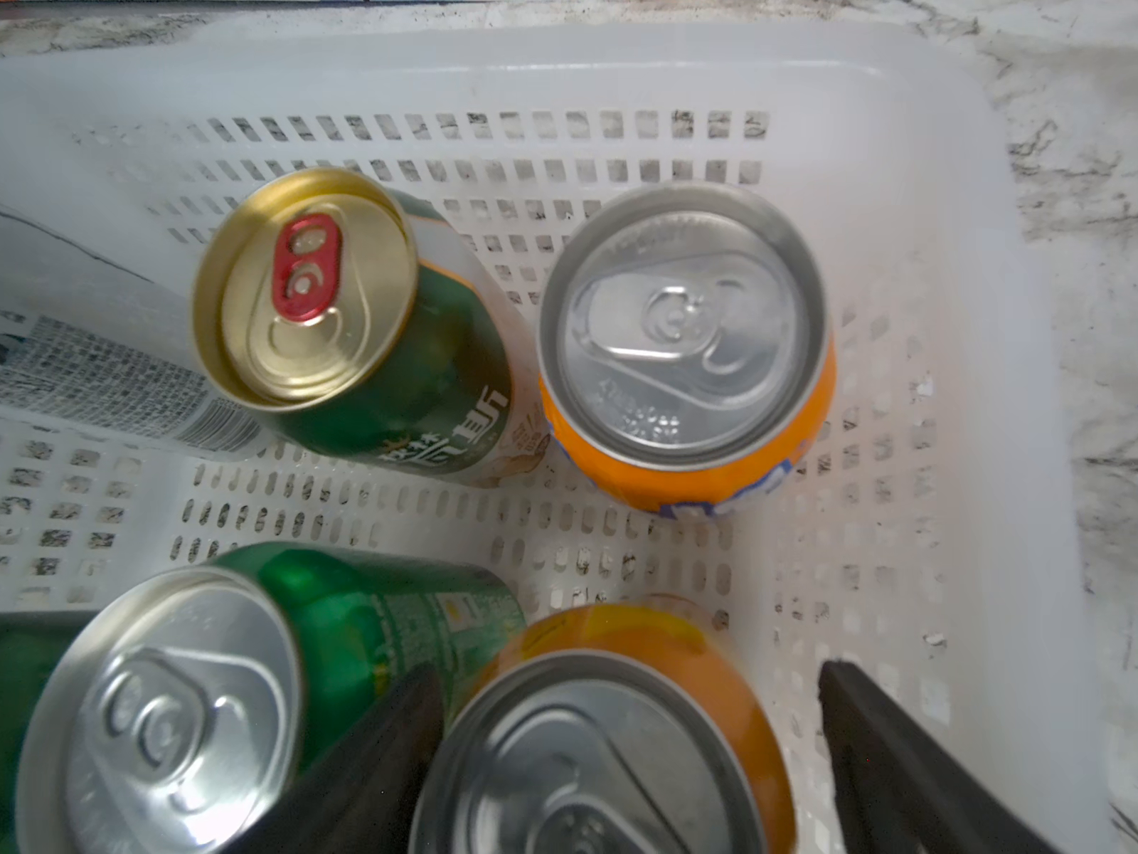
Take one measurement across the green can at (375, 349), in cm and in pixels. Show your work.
True size ≈ 5.8 cm
Edges: (331, 455), (434, 210)
Size in pixels = √((434 − 331)² + (455 − 210)²) = 266 px
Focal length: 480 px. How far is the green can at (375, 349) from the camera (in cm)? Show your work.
Depth = focal length × true size ÷ size in pixels = 480 × 5.8 ÷ 266 = 10.5 cm
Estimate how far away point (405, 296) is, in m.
0.098
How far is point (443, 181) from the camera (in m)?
0.165
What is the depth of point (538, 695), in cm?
7.6
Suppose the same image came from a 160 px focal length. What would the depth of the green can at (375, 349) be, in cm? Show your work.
Depth = focal length × true size ÷ size in pixels = 160 × 5.8 ÷ 266 = 3.5 cm
